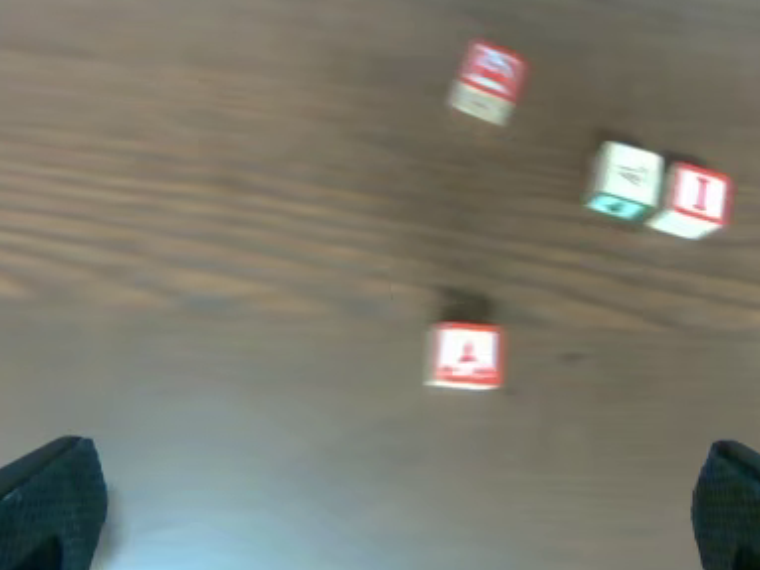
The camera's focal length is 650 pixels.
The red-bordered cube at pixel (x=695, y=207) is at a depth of 34.6 cm.
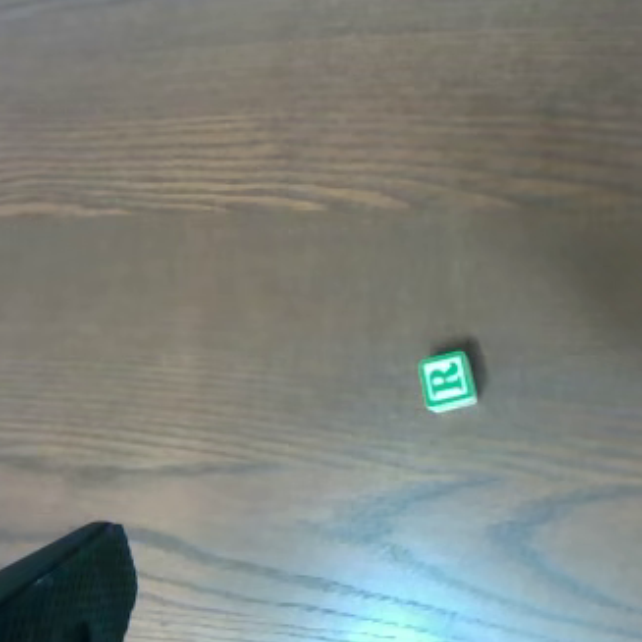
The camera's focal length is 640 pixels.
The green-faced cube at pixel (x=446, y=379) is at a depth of 38.7 cm.
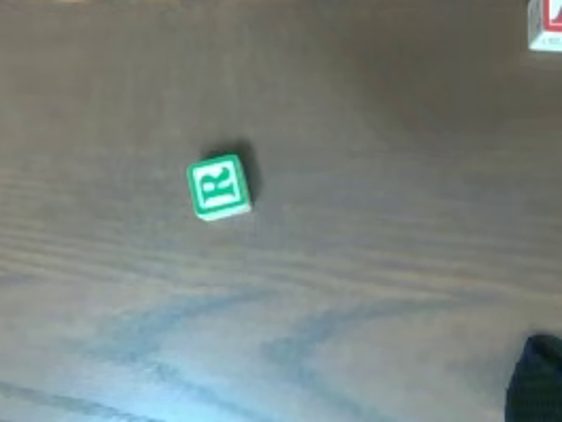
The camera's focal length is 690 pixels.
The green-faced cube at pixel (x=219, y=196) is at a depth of 38.6 cm.
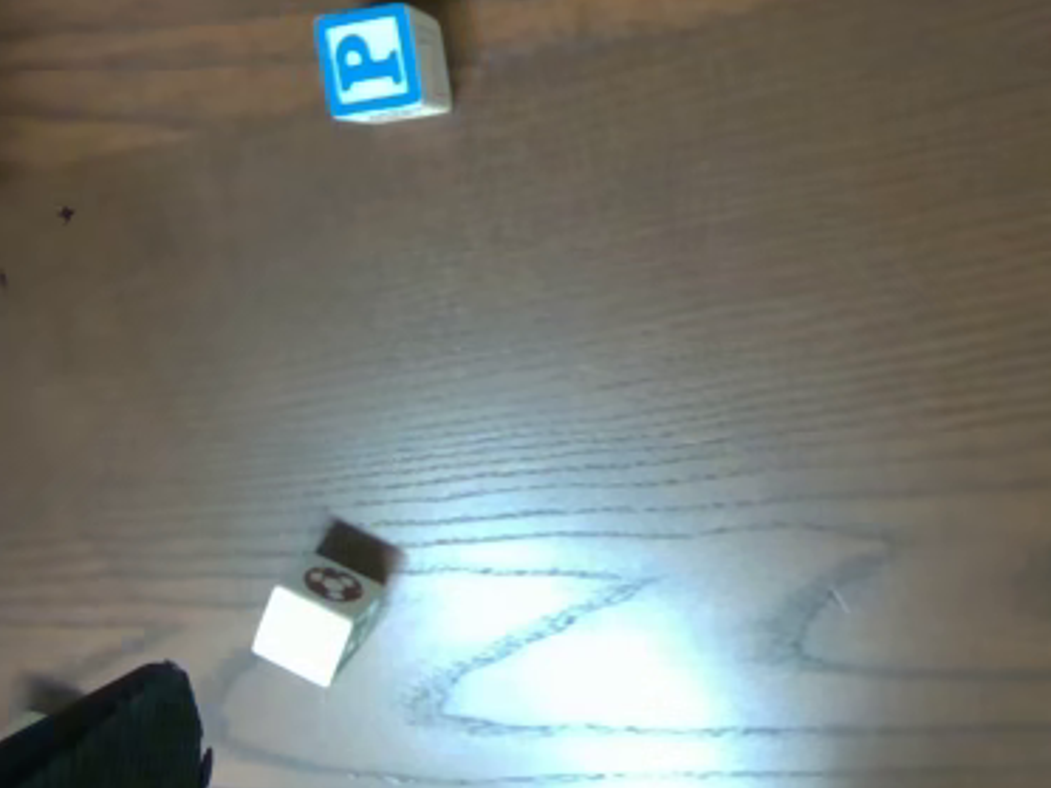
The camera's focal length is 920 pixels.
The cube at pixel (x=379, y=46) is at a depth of 27.1 cm.
